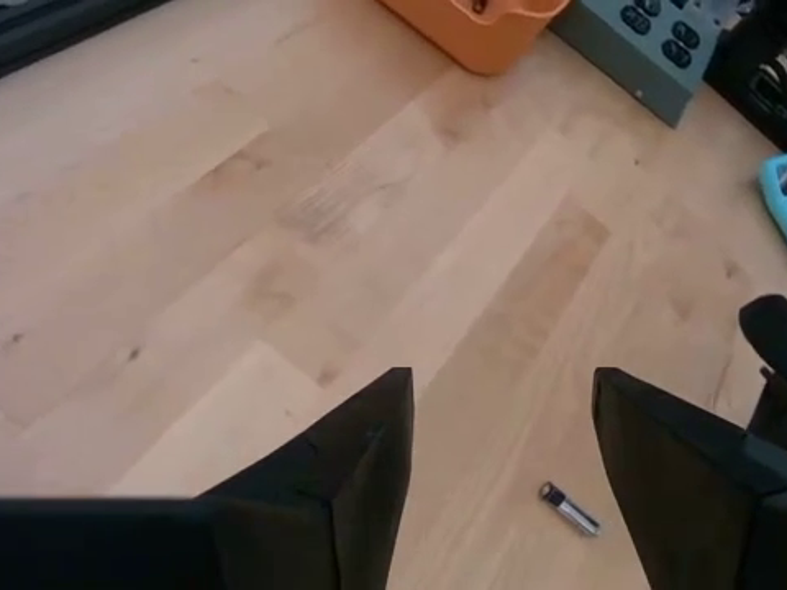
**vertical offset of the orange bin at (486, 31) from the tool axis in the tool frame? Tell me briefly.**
Go 10.9 centimetres up.

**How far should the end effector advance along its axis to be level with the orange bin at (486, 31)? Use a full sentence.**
Along the gripper's pointing direction, the orange bin lies ahead of the fingertips by 34.5 centimetres.

